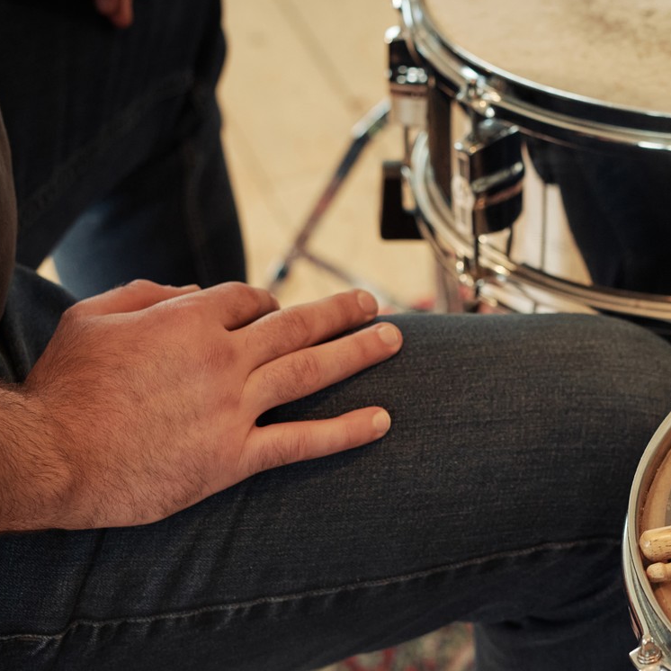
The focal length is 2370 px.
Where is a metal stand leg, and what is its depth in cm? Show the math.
Position in the image: (325, 207)
Endpoints: (277, 293), (382, 102)
Size in the image = sqrt((382 - 277)^2 + (293 - 102)^2) = 218 px
Actual size: about 16.4 cm
Depth = focal length * actual size / size in the image = 2370 * 16.4 / 218 = 178.3 cm
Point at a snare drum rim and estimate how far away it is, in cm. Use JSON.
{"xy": [670, 310], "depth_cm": 127.7}
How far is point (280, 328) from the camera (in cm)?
112.1
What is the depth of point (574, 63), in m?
1.28
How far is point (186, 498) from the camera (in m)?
1.08
